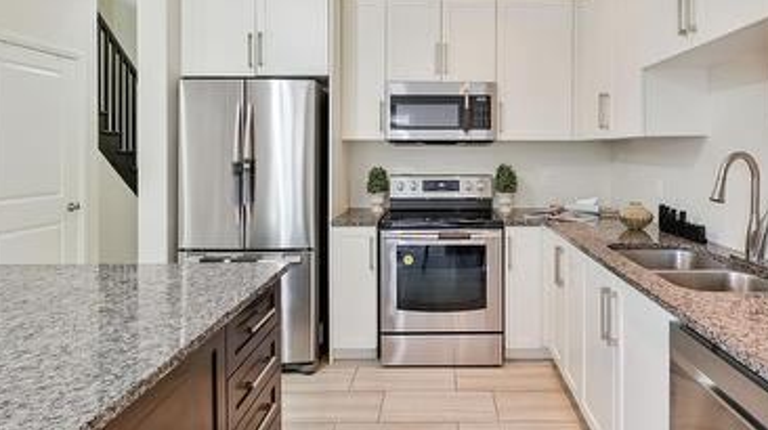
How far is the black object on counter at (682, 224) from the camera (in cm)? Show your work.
Edge pixels: (658, 217), (705, 231)
True size ≈ 24.4 cm
Size in the image = √((705 − 658)² + (231 − 217)²) = 49 px
Focal length ≈ 580 px
Distance = focal length × true size ÷ size in the image = 580 × 24.4 ÷ 49 = 288.8 cm
